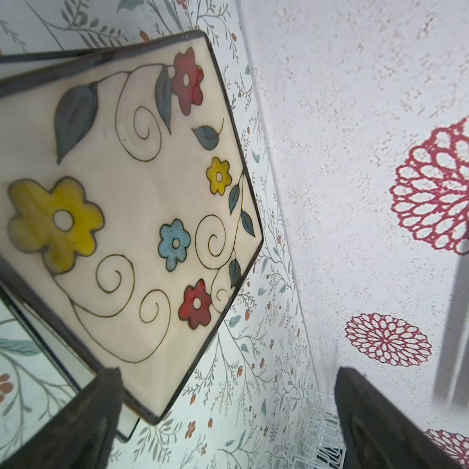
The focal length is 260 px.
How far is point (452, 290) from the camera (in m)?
0.459
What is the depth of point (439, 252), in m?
0.433
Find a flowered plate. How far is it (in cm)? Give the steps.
Pixel: (77, 167)
Opposite edges: (42, 69), (143, 418)
Span in pixels = √((143 − 42)² + (418 − 69)²) = 363 px
Real span ≈ 20.3 cm
Distance from the camera = focal length × real span / span in pixels = 260 × 20.3 / 363 = 14.5 cm
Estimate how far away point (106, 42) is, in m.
0.192
